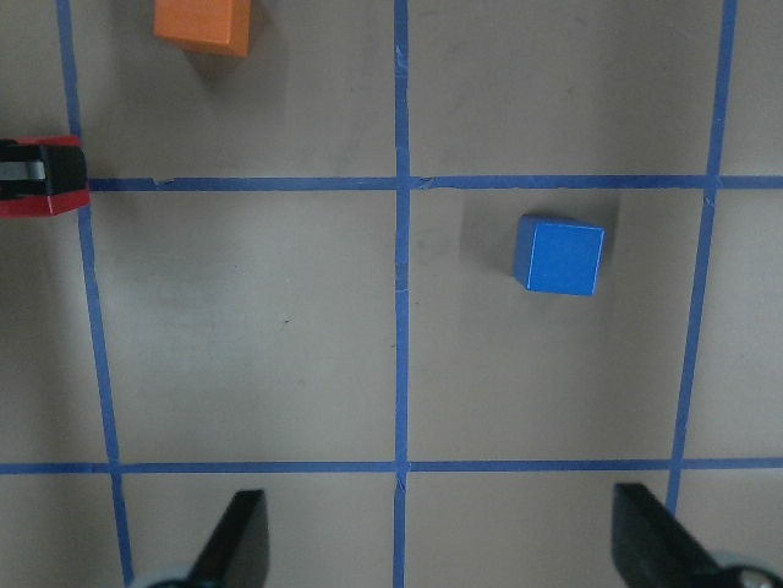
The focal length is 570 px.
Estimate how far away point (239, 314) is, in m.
0.46
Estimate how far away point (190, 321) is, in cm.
46.0
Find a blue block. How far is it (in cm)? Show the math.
Pixel: (558, 250)
Opposite edges: (515, 251), (599, 259)
Size in the image = sqrt((599 - 515)^2 + (259 - 251)^2) = 84 px
Physical size ≈ 6.2 cm
Depth = focal length * physical size / size in the image = 570 * 6.2 / 84 = 42.1 cm
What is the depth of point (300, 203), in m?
0.44
